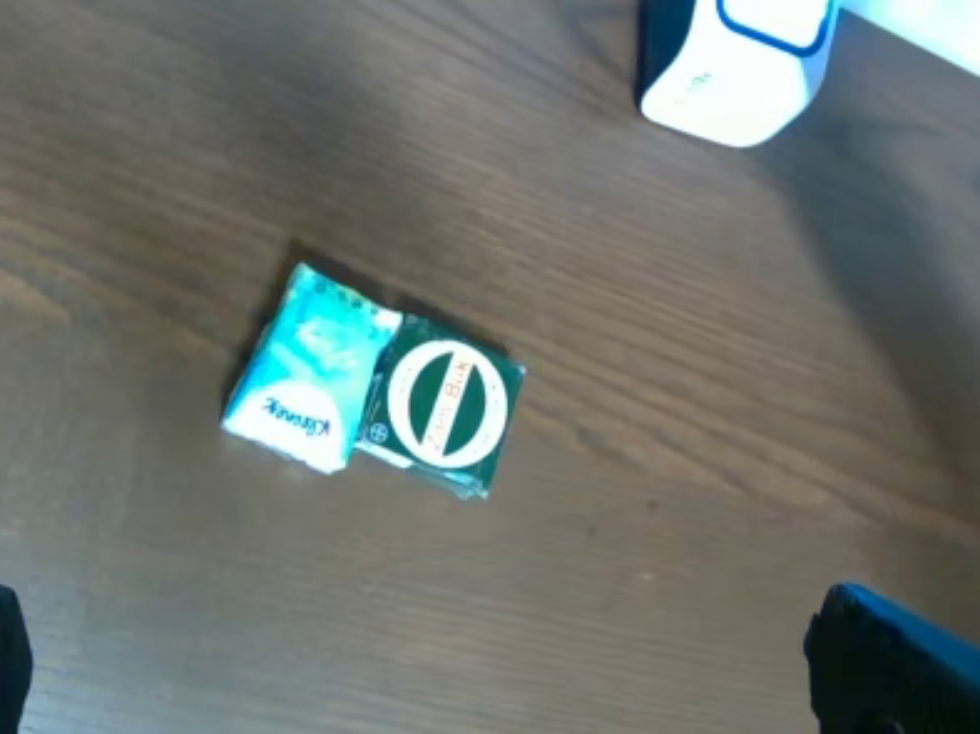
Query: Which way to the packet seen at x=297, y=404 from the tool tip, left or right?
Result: Left, I think.
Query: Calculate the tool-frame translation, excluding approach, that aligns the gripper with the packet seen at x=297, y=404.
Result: You'd move 47 mm left and 92 mm down.
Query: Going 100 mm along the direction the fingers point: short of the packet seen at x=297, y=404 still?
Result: yes
